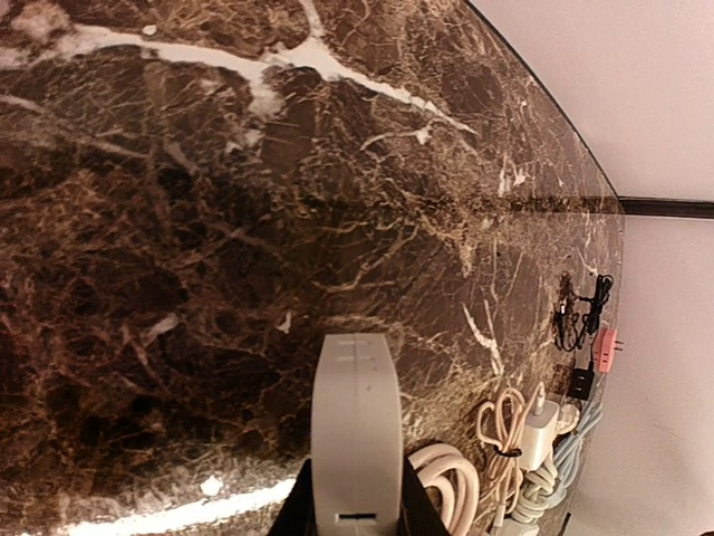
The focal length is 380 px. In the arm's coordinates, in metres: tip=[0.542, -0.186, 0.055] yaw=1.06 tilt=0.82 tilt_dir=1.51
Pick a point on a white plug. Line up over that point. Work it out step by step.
White plug: at (539, 432)
Going straight down, the gripper lands at: (285, 429)
Error right in the image ≈ 0.193 m
Error up in the image ≈ -0.080 m
Image right, in the arm's axes = (cos(yaw), sin(yaw)) = (cos(1.06), sin(1.06)) = (0.489, 0.872)
Image up, in the arm's axes = (-sin(yaw), cos(yaw)) = (-0.872, 0.489)
Move = error right × image right + error up × image up = 0.193 × (0.489, 0.872) + (-0.080) × (-0.872, 0.489) = (0.164, 0.129) m
New position = tip + move = (0.542, -0.186) + (0.164, 0.129) = (0.706, -0.057) m
Length of the move = √(0.164² + 0.129²) = 0.209 m
Already lined up (within 0.02 m)? 0.209 ≥ 0.02, so no
